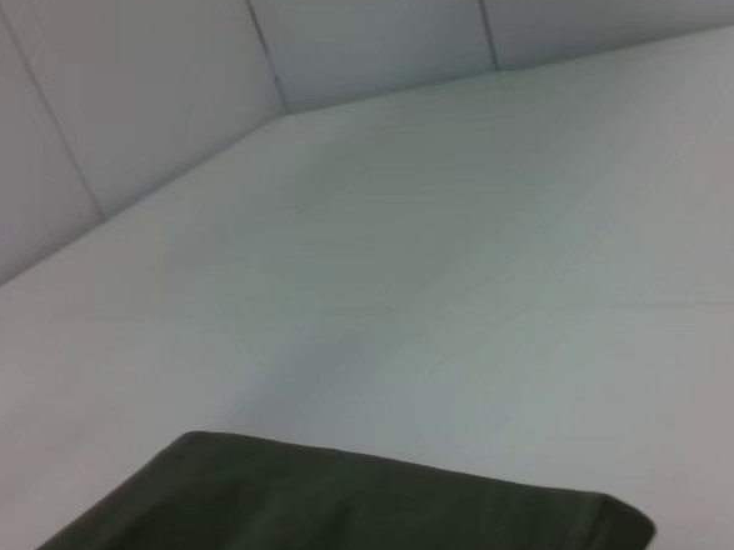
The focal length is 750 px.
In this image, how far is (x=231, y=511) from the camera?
0.352m

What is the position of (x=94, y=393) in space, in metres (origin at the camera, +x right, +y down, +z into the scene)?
(-0.189, 0.082, 0.534)

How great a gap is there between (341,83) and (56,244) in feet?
1.567

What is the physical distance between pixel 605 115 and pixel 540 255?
28.0cm

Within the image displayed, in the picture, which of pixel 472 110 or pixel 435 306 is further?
pixel 472 110

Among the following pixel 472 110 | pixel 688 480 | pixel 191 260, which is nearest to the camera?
pixel 688 480

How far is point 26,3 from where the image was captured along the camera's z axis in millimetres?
916

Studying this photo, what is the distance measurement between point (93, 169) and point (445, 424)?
0.763m

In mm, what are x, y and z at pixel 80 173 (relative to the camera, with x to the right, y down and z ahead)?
(-361, -128, 973)

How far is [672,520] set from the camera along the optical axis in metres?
0.269

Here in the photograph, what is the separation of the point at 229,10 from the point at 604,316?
92.9 centimetres

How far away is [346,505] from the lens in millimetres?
327

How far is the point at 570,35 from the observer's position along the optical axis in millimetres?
936

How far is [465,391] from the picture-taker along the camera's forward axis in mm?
384

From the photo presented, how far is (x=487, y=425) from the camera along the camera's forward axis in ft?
1.159

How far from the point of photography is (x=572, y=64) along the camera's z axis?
928 mm

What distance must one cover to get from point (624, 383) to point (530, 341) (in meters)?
0.067

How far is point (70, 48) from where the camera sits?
96.2 cm

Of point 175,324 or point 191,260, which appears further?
point 191,260

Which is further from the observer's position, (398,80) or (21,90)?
(398,80)

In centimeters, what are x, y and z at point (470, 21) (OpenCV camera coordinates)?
(13.6, -33.0, 99.6)

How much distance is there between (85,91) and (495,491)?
0.850 m

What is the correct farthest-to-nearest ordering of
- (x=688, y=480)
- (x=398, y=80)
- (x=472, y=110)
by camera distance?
1. (x=398, y=80)
2. (x=472, y=110)
3. (x=688, y=480)
